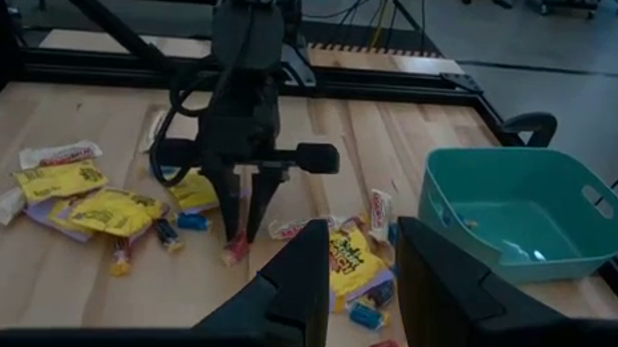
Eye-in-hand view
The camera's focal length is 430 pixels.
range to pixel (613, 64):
332.0 centimetres.
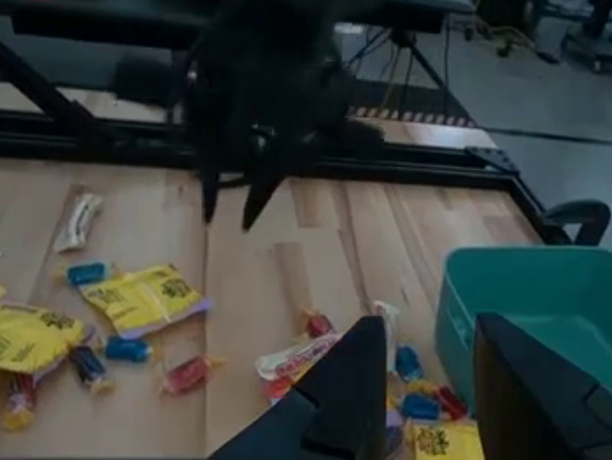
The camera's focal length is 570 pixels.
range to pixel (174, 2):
93.9 centimetres.
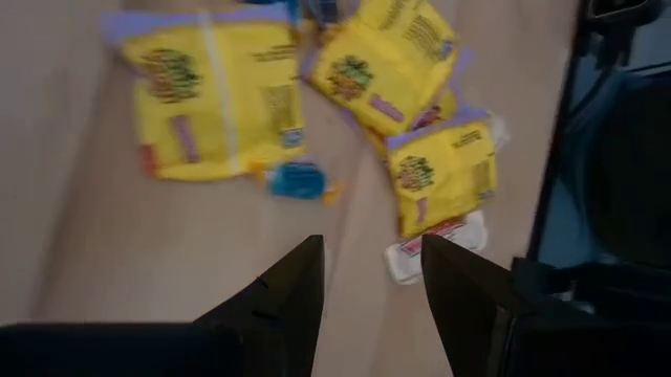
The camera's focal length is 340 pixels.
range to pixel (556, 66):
30.6 centimetres.
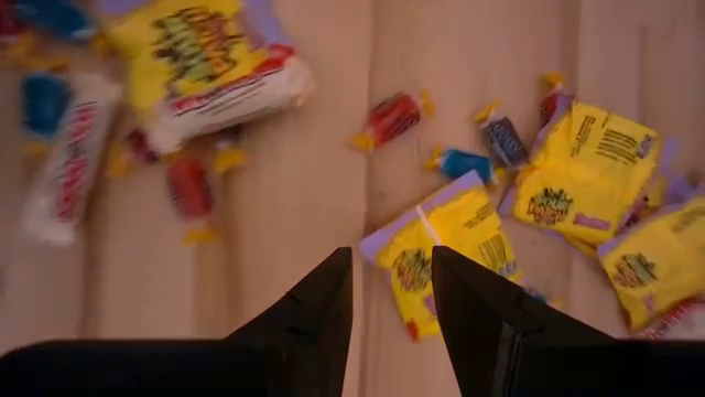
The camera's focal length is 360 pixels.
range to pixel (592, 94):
23.1 centimetres.
